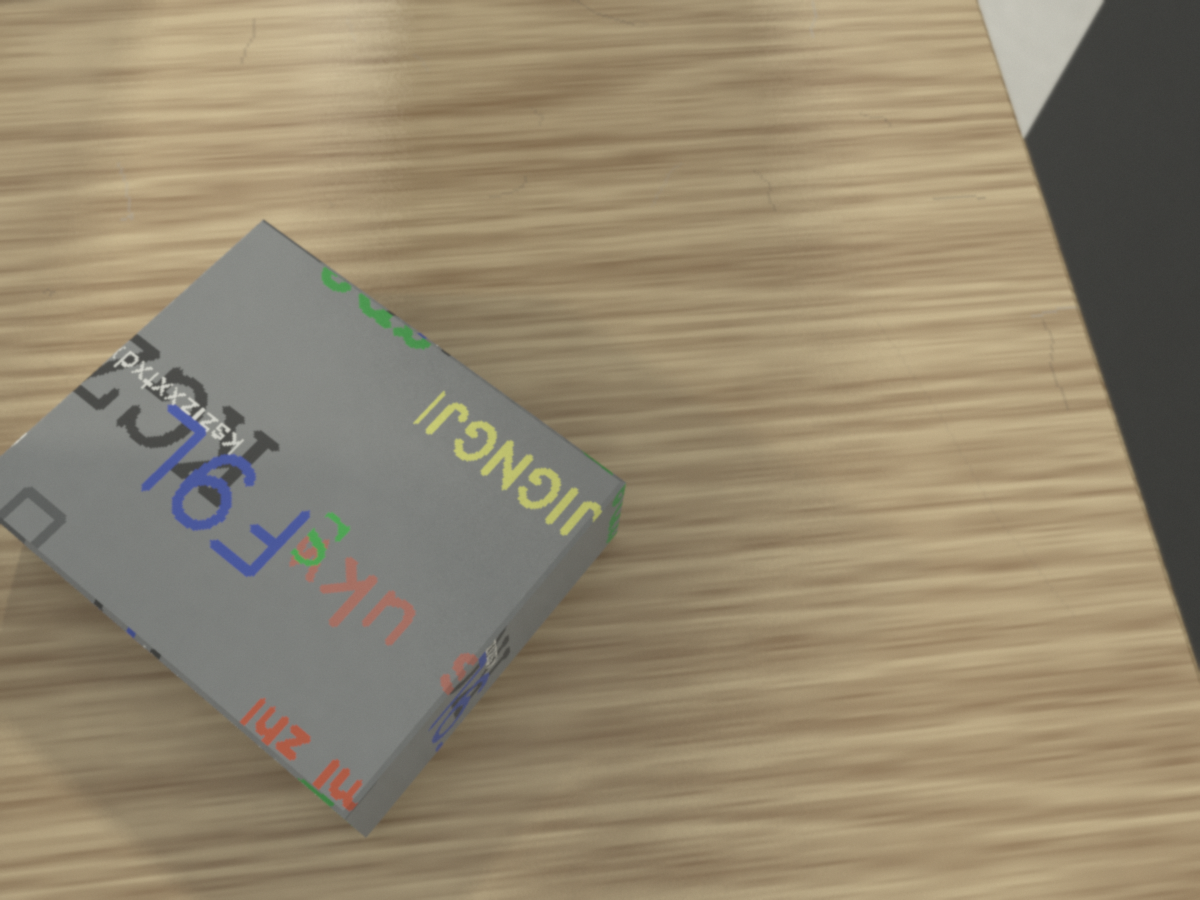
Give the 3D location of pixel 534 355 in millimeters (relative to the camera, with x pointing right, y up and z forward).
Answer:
(-14, 20, 249)

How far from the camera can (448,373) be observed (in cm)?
21.6

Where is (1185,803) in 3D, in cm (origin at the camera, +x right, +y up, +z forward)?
(10.8, -6.5, 21.8)

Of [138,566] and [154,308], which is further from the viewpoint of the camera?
[154,308]

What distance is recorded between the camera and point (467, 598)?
19.9 cm

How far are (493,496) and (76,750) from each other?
88 millimetres

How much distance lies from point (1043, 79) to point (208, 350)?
1.417 m

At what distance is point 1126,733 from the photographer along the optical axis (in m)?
0.223

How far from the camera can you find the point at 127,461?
0.675 feet

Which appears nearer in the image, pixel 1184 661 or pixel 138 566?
pixel 138 566

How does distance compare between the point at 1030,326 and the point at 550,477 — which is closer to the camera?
the point at 550,477

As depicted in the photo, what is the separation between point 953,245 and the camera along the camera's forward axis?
26.6cm

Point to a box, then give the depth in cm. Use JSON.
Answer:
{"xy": [310, 517], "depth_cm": 20.3}

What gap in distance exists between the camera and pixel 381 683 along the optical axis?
0.192 metres

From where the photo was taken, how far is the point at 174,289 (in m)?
0.252

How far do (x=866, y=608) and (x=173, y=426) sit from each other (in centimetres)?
13.3

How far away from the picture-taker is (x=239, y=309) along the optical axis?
0.219 m

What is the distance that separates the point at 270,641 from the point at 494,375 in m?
0.078
